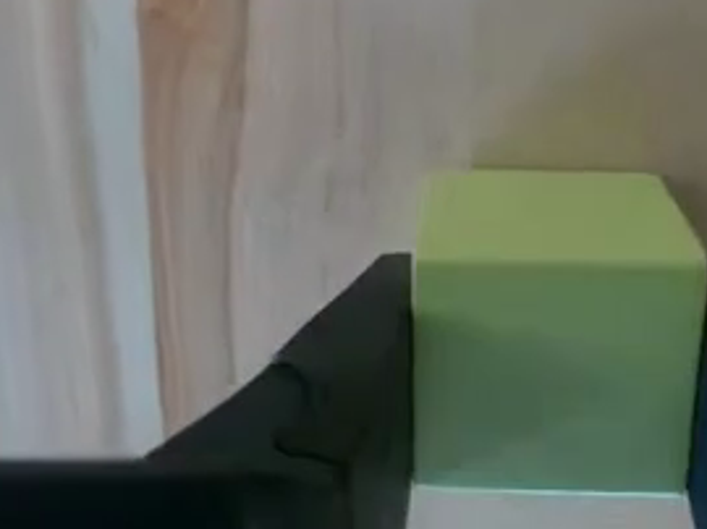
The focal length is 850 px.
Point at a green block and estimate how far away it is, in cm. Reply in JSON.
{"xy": [559, 271], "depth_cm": 8.7}
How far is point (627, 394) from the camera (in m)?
0.090
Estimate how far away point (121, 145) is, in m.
0.118
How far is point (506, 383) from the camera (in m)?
0.090
